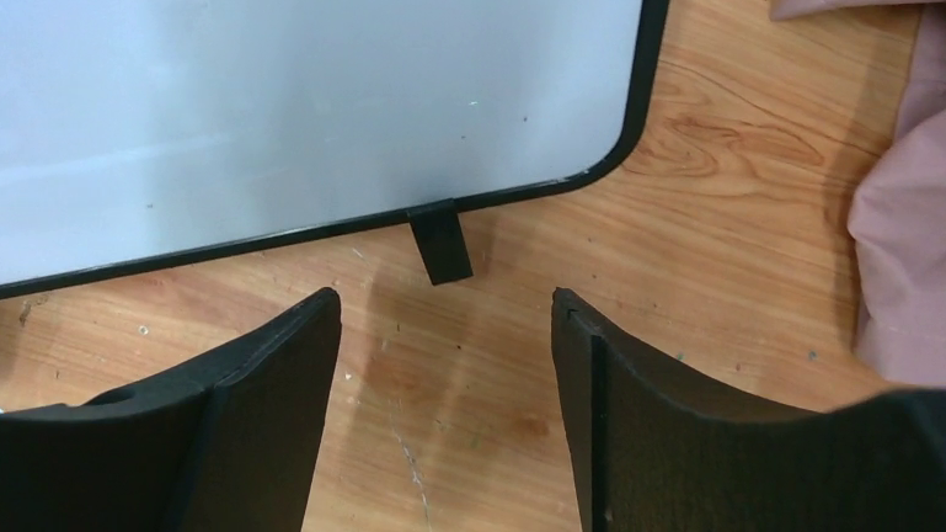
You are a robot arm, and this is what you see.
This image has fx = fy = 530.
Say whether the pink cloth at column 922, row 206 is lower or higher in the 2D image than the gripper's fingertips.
Higher.
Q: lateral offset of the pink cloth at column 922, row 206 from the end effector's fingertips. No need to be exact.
15 cm to the right.
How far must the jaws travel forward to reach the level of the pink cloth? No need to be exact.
~3 cm.
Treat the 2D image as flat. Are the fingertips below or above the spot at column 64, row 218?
Below.
